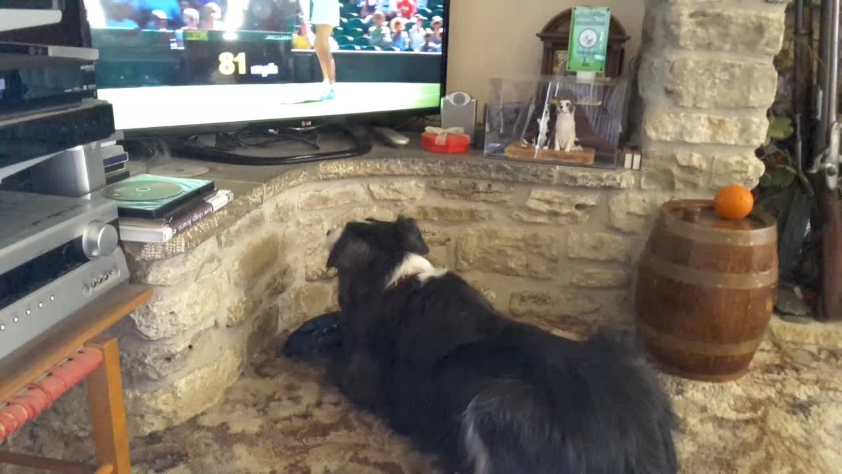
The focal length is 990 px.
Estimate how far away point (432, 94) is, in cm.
251.5
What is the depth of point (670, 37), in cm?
216.2
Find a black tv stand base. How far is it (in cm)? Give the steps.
Location: (285, 134)
Edges: (175, 151), (370, 139)
Size in the image = sqrt((370 - 175)^2 + (151 - 139)^2) = 195 px
True size: about 44.5 cm
Depth = focal length * true size / size in the image = 990 * 44.5 / 195 = 225.9 cm
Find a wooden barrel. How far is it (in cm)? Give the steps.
Location: (706, 290)
Edges: (695, 378), (712, 203)
Size in the image = sqrt((712 - 695)^2 + (378 - 203)^2) = 176 px
True size: about 36.4 cm
Depth = focal length * true size / size in the image = 990 * 36.4 / 176 = 204.8 cm
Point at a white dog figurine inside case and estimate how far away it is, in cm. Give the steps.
Location: (566, 128)
Edges: (564, 99), (567, 152)
Size in the image = sqrt((567 - 564)^2 + (152 - 99)^2) = 53 px
True size: about 12.2 cm
Depth = focal length * true size / size in the image = 990 * 12.2 / 53 = 227.9 cm
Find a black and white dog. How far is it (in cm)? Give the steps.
Location: (484, 372)
Edges: (327, 263), (676, 471)
Size in the image = sqrt((676 - 327)^2 + (471 - 263)^2) = 406 px
True size: about 72.7 cm
Depth = focal length * true size / size in the image = 990 * 72.7 / 406 = 177.3 cm
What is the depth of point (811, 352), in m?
2.285
